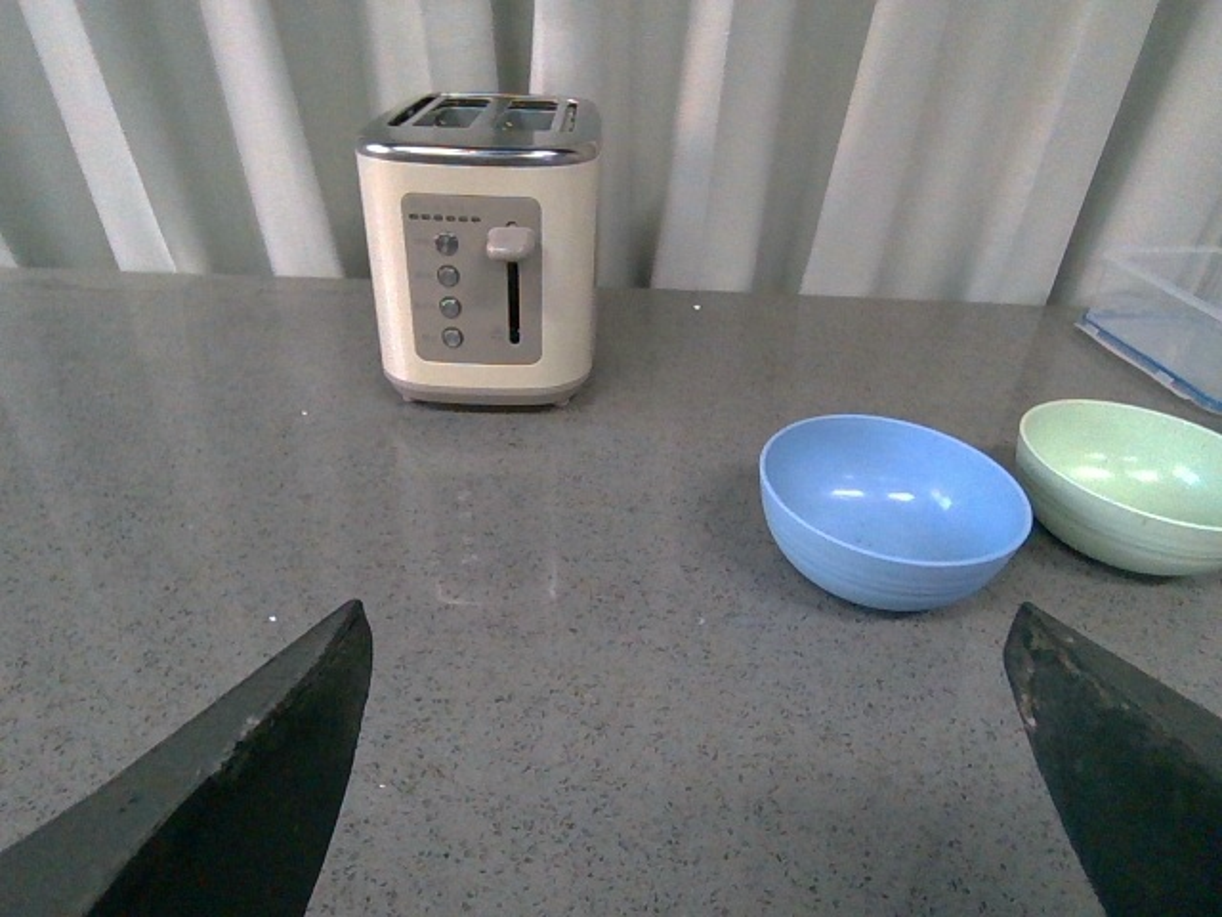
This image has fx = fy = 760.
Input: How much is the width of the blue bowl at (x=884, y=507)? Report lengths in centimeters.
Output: around 12.6 cm
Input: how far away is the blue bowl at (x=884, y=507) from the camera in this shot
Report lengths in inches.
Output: around 17.3 in
